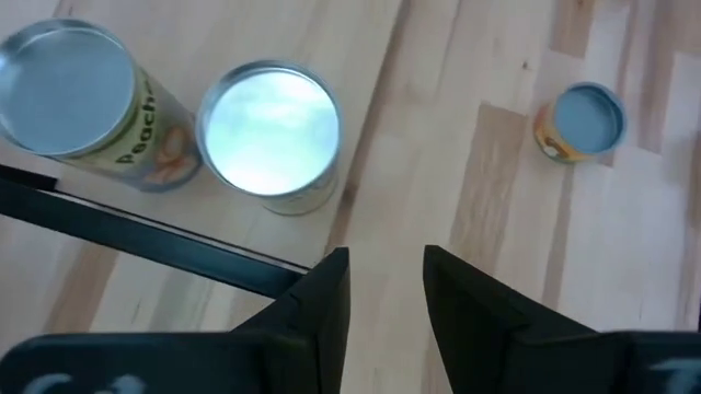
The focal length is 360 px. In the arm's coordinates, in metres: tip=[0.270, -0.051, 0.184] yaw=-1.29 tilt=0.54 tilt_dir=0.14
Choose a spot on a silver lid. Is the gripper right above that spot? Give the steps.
Silver lid: pixel (268, 119)
Spot straight below the gripper: (346, 266)
Gap right in the picture ~ -0.047 m
Gap up in the picture ~ 0.069 m
Picture right, in the arm's axes = (cos(yaw), sin(yaw)) = (cos(-1.29), sin(-1.29)) = (0.277, -0.961)
Picture up, in the arm's axes = (-sin(yaw), cos(yaw)) = (0.961, 0.277)
Move = gap right * picture right + gap up * picture up = -0.047 * (0.277, -0.961) + 0.069 * (0.961, 0.277) = (0.053, 0.064) m
New position = tip + move = (0.270, -0.051) + (0.053, 0.064) = (0.323, 0.013) m
Length of the move = sqrt(0.053**2 + 0.064**2) = 0.083 m
Lined up (within 0.02 m)? 0.083 >= 0.02, so no
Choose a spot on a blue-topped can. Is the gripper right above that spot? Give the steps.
Blue-topped can: pixel (581, 124)
Spot straight below the gripper: (346, 266)
Gap right in the picture ~ 0.200 m
Gap up in the picture ~ 0.119 m
Picture right, in the arm's axes = (cos(yaw), sin(yaw)) = (cos(-1.29), sin(-1.29)) = (0.277, -0.961)
Picture up, in the arm's axes = (-sin(yaw), cos(yaw)) = (0.961, 0.277)
Move = gap right * picture right + gap up * picture up = 0.200 * (0.277, -0.961) + 0.119 * (0.961, 0.277) = (0.170, -0.159) m
New position = tip + move = (0.270, -0.051) + (0.170, -0.159) = (0.440, -0.210) m
Length of the move = sqrt(0.170**2 + (-0.159)**2) = 0.233 m
Lined up (within 0.02 m)? 0.233 >= 0.02, so no
